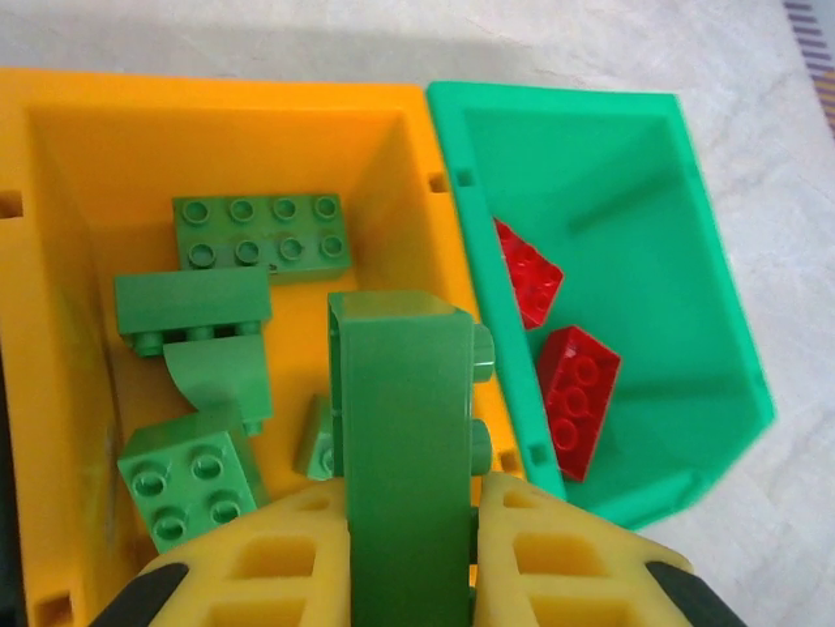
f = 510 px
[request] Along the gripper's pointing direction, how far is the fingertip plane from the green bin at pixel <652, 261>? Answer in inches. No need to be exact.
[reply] About 6 inches.
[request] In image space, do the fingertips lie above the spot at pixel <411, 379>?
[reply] No.
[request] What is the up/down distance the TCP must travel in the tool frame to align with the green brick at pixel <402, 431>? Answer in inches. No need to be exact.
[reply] Up 1 inch.
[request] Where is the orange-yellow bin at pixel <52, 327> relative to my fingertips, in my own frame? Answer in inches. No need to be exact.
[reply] Left 3 inches; up 1 inch; forward 1 inch.
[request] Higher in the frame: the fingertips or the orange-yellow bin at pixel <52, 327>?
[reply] In the frame, the orange-yellow bin at pixel <52, 327> appears higher than the fingertips.
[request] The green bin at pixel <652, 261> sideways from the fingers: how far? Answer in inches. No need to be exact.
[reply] Right 4 inches.
